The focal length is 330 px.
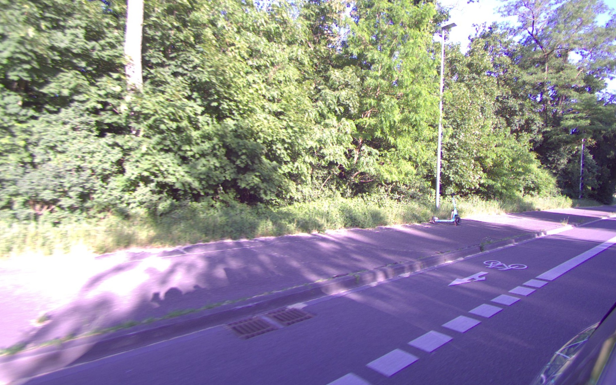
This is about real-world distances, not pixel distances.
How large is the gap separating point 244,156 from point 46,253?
4.50m

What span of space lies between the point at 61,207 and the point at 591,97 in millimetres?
40367

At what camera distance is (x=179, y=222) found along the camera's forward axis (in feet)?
24.4

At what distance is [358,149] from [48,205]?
35.2 ft

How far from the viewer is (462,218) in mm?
14484

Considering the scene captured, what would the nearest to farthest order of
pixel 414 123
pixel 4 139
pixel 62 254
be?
1. pixel 62 254
2. pixel 4 139
3. pixel 414 123

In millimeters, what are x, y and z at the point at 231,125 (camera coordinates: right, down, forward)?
(-2160, -1830, 9193)

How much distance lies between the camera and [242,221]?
814cm

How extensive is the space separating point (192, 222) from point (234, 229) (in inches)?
38.9

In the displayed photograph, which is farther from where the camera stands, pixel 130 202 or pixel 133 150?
pixel 130 202

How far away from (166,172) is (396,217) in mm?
7930

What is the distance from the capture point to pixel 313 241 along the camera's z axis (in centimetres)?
807

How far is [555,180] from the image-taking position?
26.8 m

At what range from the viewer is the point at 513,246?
9.38 meters

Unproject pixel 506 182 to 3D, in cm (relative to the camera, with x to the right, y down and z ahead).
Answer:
(1283, -62, 2127)

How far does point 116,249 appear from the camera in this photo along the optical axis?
243 inches

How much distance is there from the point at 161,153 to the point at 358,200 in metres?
7.90

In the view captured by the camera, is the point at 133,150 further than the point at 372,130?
No

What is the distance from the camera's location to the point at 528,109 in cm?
3228

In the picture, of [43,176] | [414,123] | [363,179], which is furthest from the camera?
[363,179]

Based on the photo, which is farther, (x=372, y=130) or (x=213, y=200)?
(x=372, y=130)

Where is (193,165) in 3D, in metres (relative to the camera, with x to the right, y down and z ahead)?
(-3.01, -0.68, 8.55)

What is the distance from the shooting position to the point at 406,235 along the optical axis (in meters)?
9.85
